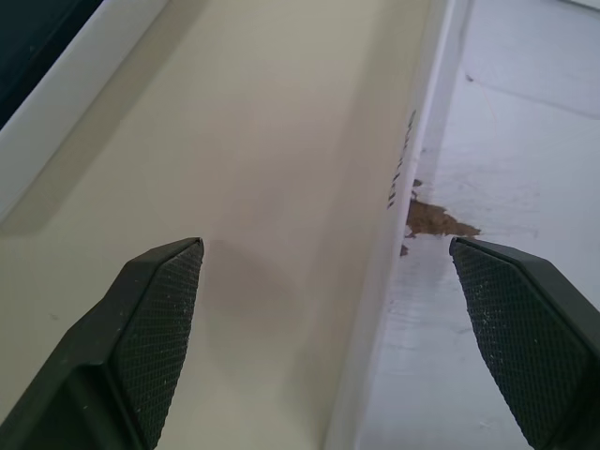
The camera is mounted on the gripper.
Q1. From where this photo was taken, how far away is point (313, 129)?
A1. ~4.9 inches.

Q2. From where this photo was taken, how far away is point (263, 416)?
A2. ~4.0 inches.

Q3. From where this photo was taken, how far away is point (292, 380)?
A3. ~4.2 inches.

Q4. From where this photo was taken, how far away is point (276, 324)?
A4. ~4.3 inches.

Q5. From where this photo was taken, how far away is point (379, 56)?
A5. ~5.2 inches.

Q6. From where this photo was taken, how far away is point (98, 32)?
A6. ~4.1 inches.

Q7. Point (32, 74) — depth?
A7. ~4.1 inches.

